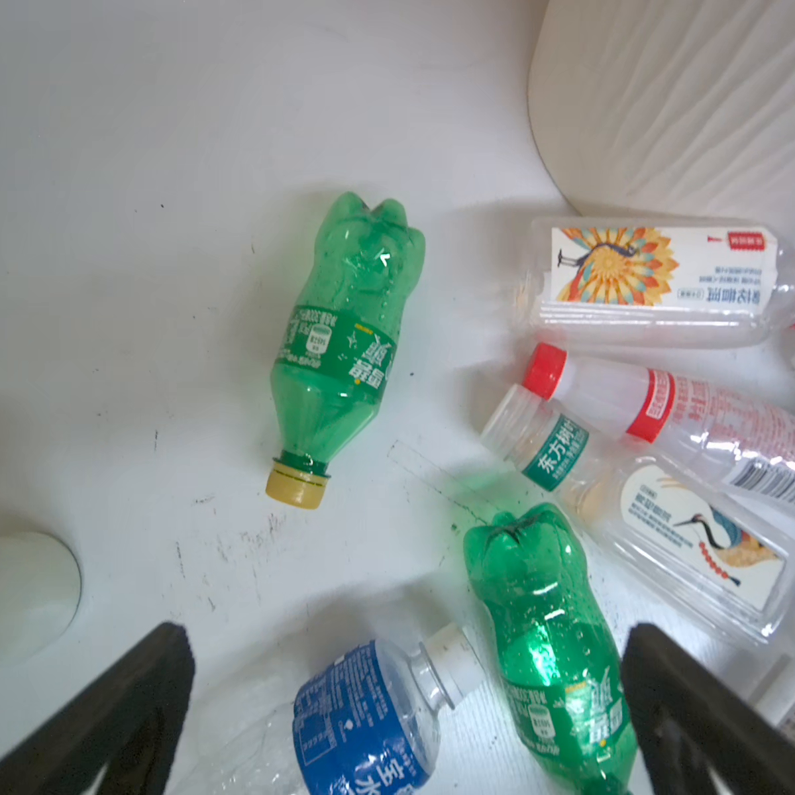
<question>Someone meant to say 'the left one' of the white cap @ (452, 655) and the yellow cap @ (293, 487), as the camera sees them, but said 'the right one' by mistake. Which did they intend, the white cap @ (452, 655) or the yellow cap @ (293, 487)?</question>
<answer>the yellow cap</answer>
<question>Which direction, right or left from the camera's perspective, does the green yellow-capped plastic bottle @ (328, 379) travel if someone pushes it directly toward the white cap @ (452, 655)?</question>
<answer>right</answer>
